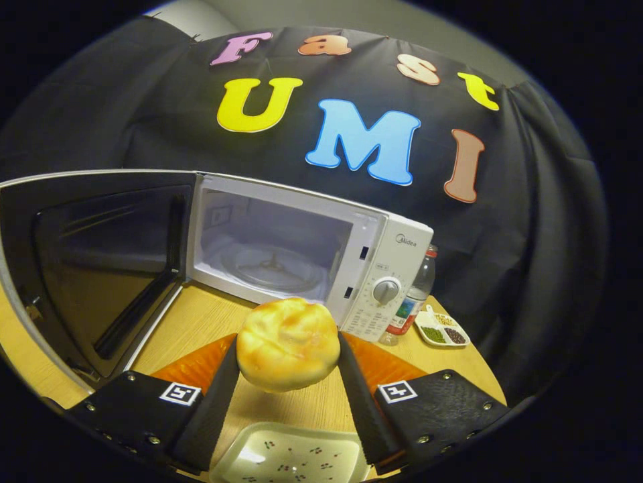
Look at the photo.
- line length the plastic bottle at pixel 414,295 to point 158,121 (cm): 114.8
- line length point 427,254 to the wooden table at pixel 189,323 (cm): 39.5
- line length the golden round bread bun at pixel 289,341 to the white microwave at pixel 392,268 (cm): 21.6
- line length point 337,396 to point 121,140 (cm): 122.0
